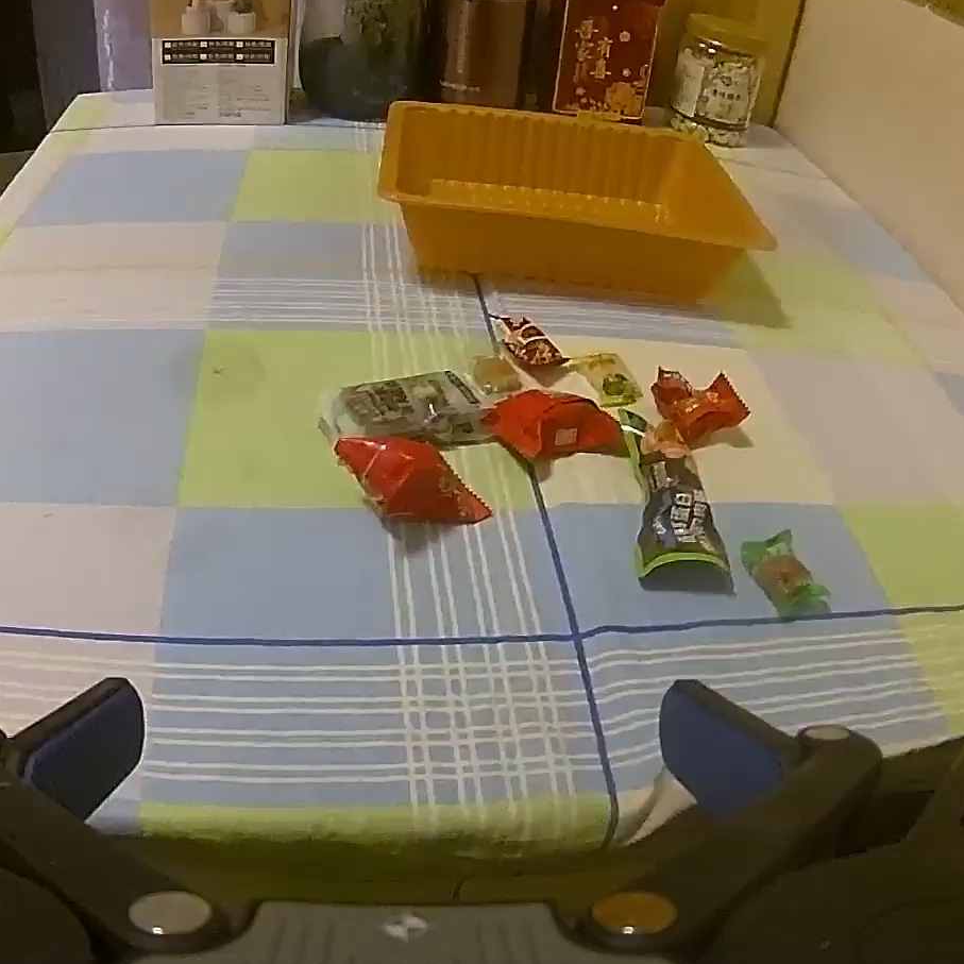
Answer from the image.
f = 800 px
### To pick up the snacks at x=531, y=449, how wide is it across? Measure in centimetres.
3.4

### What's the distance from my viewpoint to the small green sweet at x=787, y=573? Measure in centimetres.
34.1

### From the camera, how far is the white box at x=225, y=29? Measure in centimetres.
63.7

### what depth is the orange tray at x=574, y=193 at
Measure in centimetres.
64.0

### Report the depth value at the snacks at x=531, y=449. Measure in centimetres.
38.6

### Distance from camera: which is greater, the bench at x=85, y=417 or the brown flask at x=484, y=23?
brown flask

